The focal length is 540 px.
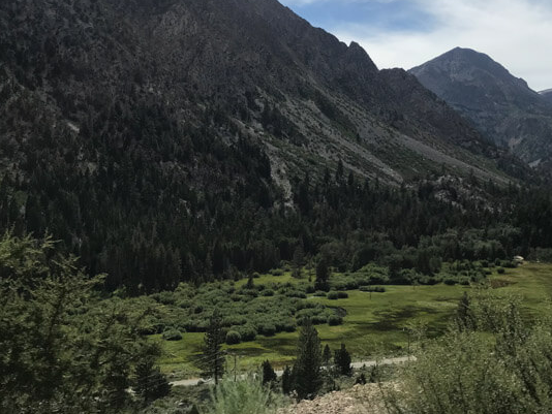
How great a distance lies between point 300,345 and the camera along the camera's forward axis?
45523 mm

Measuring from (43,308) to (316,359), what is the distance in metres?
34.3

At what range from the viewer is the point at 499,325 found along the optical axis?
1045 centimetres

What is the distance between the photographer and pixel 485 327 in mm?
10992

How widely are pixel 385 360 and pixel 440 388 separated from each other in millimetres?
45145

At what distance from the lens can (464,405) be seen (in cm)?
825

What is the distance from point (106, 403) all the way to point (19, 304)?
2.31 metres

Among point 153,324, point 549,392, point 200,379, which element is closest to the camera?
point 549,392

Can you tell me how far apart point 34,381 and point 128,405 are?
6.06 ft

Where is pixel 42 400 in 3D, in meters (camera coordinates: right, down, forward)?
(-3.81, 3.16, 9.60)

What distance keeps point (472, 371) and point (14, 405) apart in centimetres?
738

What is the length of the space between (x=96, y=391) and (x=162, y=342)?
2.35 m

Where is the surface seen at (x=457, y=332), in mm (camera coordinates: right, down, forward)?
(3244, 2233, 9694)

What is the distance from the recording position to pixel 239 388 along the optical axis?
11411 mm

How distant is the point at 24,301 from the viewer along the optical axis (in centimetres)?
998

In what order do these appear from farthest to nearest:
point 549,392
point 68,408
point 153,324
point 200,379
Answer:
point 200,379 > point 153,324 > point 68,408 > point 549,392

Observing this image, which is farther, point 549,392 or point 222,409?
point 222,409

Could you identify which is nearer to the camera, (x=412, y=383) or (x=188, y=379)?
(x=412, y=383)

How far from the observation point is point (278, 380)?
169ft

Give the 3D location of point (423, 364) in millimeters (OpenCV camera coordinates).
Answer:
(2447, 2593, 9068)

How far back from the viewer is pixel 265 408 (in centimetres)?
1093

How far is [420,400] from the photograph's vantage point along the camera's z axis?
8.99 metres

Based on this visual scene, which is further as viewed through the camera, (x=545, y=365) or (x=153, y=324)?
(x=153, y=324)
